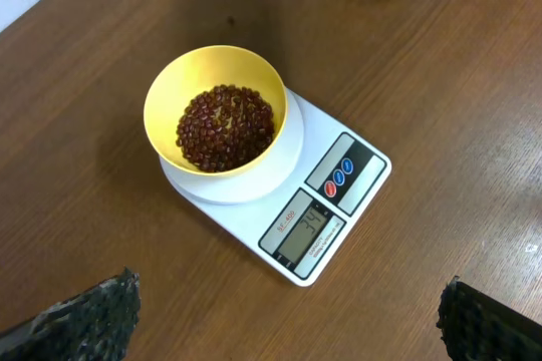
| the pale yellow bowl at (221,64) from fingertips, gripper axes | Left 68 mm, up 37 mm, forward 247 mm. |
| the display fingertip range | 214 mm. |
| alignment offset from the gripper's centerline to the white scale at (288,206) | Left 6 mm, down 85 mm. |
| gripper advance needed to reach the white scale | 196 mm. |
